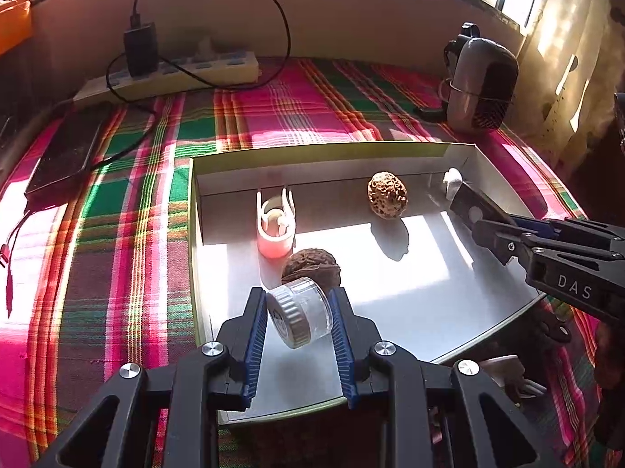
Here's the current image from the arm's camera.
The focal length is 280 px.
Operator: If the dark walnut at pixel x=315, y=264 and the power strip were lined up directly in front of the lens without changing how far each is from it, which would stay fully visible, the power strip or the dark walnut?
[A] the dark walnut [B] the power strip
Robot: A
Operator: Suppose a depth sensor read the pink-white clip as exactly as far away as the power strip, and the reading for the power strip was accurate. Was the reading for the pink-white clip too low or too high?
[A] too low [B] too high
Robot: B
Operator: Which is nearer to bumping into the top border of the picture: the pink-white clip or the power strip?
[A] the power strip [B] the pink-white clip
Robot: A
